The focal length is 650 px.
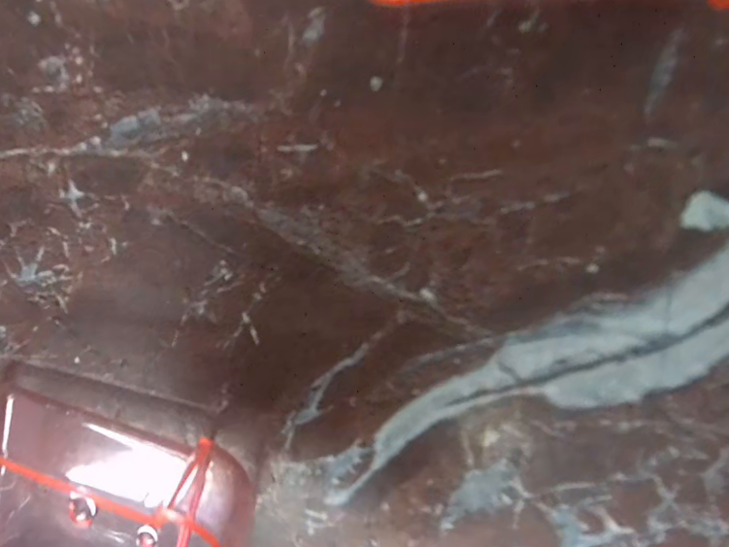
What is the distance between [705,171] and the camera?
4.79 inches

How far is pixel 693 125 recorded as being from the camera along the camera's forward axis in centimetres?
12.0

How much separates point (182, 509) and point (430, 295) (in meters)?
0.064

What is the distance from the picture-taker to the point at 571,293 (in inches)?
4.92

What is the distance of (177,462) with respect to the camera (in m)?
0.129

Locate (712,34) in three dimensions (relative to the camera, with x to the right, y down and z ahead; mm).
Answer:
(48, -32, 117)

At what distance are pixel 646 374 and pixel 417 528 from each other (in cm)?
4.6

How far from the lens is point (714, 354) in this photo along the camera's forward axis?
12.8cm

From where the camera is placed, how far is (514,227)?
0.122 meters

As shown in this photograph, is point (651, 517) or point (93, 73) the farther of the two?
point (651, 517)

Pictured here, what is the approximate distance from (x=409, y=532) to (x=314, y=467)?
0.070 feet

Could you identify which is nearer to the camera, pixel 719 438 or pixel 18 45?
pixel 18 45

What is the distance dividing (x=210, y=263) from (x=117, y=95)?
3.4 centimetres

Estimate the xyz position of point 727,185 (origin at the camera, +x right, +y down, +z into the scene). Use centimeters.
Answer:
(5.2, -1.2, 12.2)

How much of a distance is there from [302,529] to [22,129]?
0.092m

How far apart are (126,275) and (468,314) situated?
6.3 centimetres

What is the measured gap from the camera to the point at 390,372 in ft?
0.415

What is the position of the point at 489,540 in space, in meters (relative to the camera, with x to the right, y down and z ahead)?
(0.021, 0.047, 0.134)

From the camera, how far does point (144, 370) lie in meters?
0.125

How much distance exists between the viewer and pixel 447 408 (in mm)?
129
